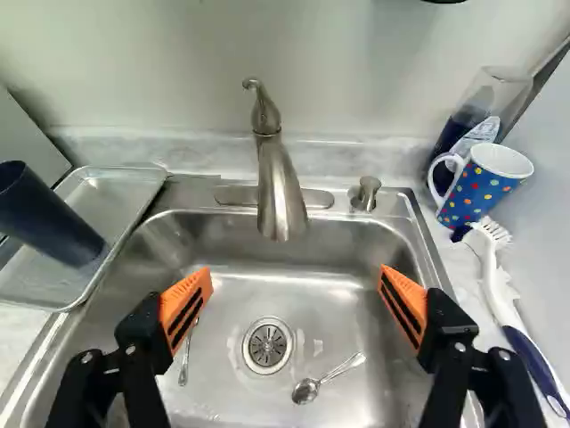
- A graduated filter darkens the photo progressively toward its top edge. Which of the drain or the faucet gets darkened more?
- the faucet
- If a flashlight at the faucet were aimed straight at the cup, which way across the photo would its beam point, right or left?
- right
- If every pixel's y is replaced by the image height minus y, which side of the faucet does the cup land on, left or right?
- right
